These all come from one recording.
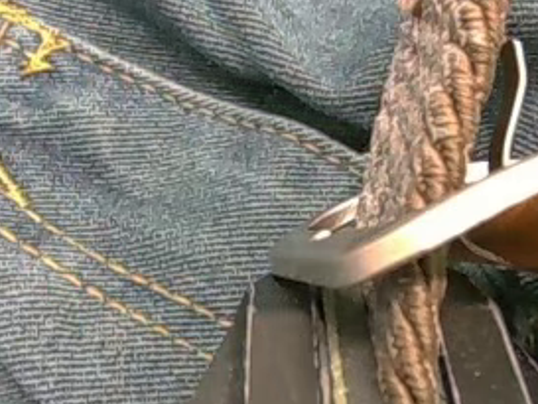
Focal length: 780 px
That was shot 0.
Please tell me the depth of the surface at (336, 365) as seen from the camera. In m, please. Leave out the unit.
0.069

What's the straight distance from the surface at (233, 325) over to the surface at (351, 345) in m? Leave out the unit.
0.012

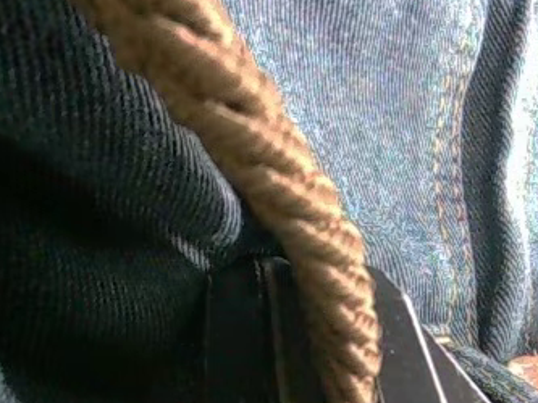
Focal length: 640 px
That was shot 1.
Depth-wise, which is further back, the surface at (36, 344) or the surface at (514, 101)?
surface at (514, 101)

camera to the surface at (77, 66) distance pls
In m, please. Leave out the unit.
0.062

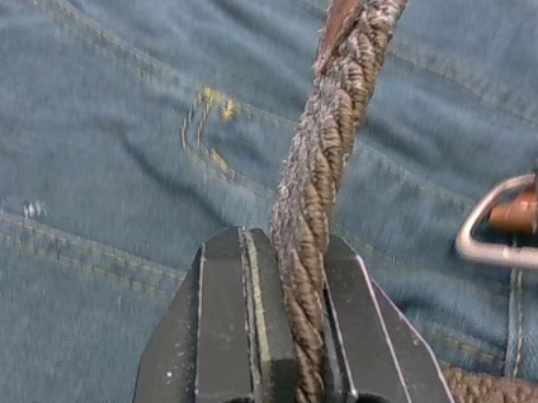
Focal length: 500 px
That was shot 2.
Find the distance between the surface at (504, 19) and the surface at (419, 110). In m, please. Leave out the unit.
0.073

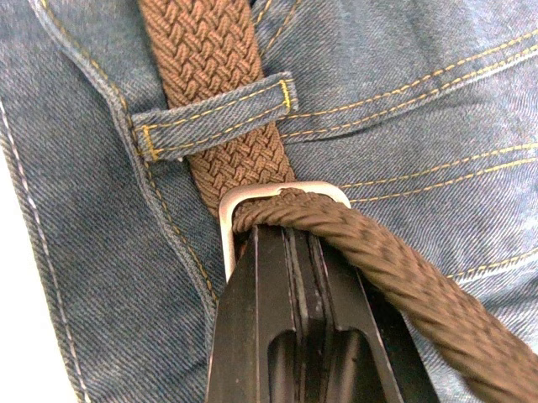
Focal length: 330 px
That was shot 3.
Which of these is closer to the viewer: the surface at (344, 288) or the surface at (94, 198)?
surface at (344, 288)

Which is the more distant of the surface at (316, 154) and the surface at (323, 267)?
surface at (316, 154)

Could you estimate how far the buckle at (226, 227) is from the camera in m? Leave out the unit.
0.085

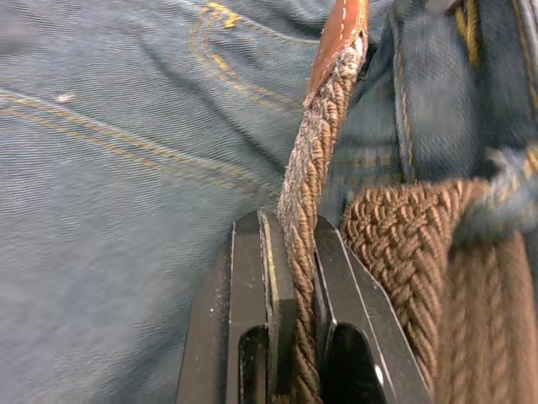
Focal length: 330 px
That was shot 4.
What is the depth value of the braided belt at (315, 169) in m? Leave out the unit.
0.072

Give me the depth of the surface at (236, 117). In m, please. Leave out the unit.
0.149

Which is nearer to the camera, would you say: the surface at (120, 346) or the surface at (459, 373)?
surface at (459, 373)

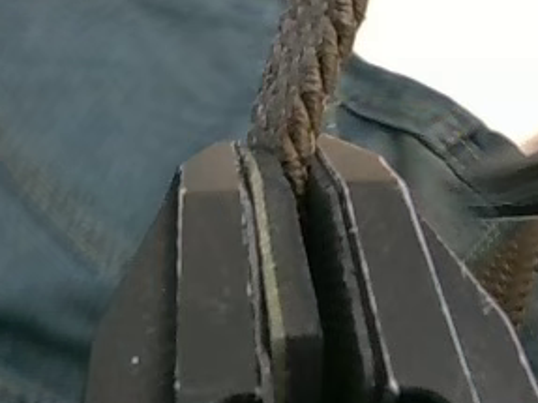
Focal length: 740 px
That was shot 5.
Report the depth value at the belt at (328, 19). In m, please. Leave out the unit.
0.085

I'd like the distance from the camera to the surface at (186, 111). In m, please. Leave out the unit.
0.264

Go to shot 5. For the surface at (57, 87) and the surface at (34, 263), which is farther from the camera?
surface at (57, 87)

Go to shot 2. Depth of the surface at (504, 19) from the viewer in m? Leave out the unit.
0.231

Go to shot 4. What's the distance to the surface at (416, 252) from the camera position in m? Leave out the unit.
0.069

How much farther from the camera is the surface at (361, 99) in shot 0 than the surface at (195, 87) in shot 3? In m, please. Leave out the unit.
0.027

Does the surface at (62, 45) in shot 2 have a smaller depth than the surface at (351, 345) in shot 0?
nope

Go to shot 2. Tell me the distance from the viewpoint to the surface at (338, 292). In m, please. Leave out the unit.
0.068

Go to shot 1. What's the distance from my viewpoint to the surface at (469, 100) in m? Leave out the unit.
0.143

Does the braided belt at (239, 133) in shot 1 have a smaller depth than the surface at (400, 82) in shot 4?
yep

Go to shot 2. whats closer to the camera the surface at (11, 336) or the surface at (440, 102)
surface at (11, 336)

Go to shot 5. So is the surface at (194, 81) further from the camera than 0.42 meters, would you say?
nope

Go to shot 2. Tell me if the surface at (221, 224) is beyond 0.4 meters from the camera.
nope

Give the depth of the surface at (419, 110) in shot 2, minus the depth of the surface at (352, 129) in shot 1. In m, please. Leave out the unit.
0.087

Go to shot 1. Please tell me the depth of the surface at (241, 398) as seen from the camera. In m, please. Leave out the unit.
0.060

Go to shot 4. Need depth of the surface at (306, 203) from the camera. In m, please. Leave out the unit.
0.070

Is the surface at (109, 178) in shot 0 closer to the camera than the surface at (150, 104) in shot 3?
nope

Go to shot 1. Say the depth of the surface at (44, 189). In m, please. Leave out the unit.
0.071

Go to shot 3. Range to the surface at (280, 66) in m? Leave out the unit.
0.099

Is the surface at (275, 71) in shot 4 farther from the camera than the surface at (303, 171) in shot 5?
yep

